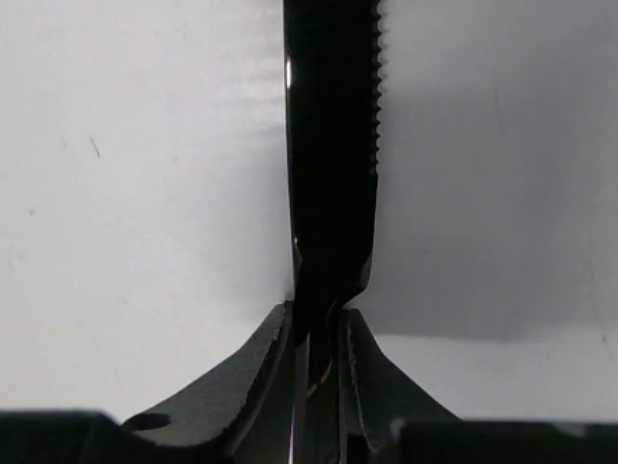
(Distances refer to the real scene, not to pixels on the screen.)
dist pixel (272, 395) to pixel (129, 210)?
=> 7.5 centimetres
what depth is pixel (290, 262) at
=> 14.5 centimetres
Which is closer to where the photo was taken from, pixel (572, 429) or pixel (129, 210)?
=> pixel (572, 429)
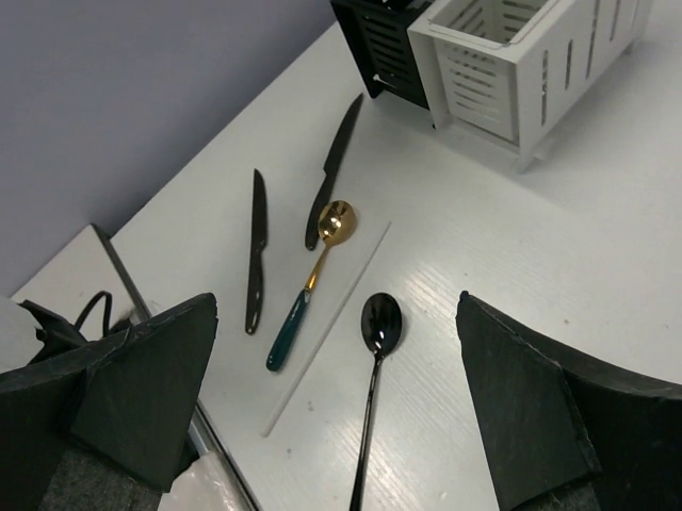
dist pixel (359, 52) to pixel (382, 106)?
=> 6.7 centimetres
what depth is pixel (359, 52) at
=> 45.9 centimetres
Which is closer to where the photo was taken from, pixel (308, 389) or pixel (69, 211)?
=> pixel (308, 389)
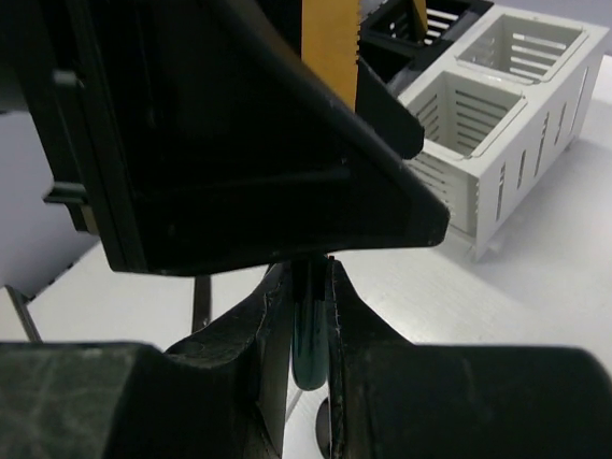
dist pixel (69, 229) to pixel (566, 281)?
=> 58.9 centimetres
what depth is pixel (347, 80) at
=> 10.9 centimetres
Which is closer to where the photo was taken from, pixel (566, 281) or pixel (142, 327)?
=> pixel (566, 281)
